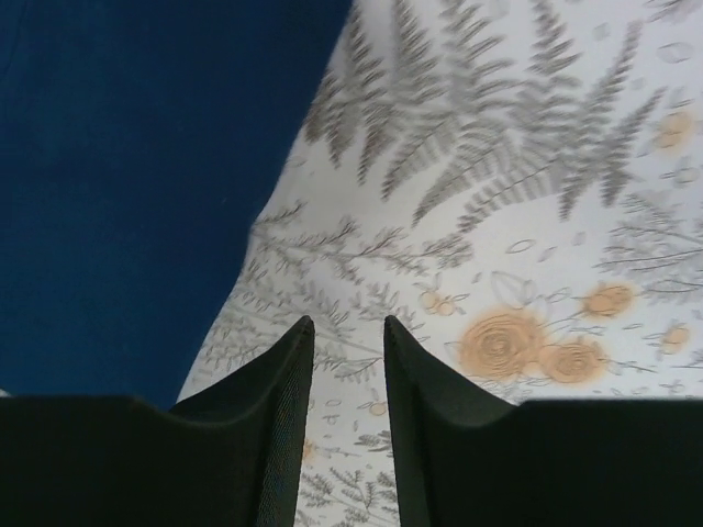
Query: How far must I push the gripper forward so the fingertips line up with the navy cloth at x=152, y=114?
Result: 78 mm
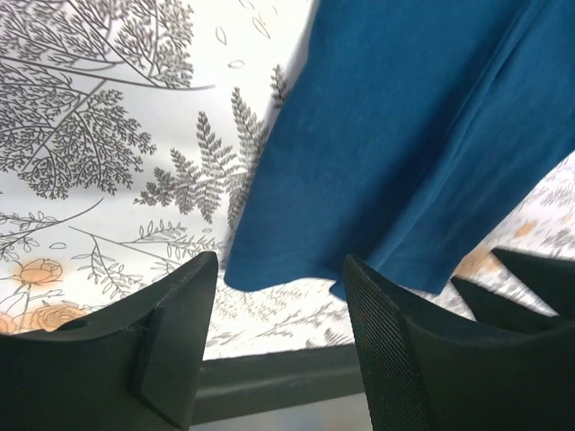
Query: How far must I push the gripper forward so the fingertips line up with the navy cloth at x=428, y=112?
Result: 76 mm
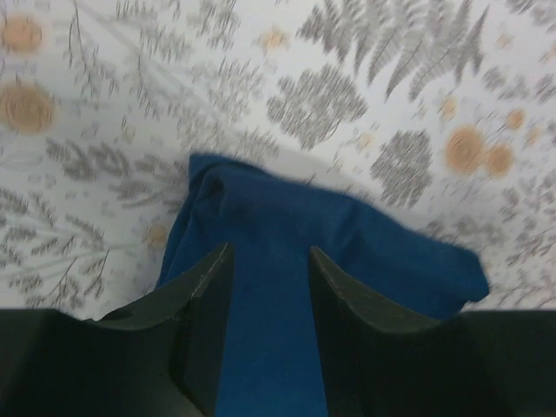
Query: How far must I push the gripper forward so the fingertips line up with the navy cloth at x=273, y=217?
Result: 43 mm
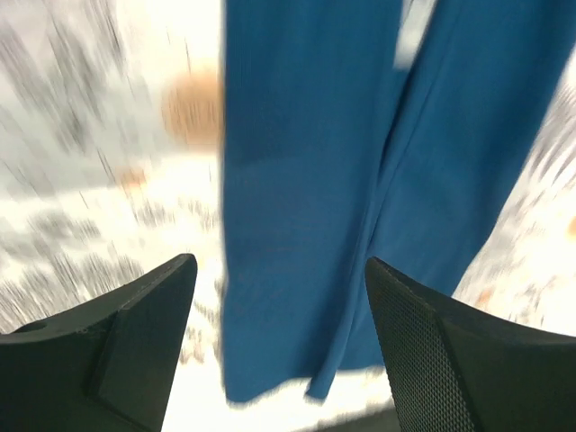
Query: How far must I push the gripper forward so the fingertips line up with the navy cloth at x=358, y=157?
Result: 82 mm
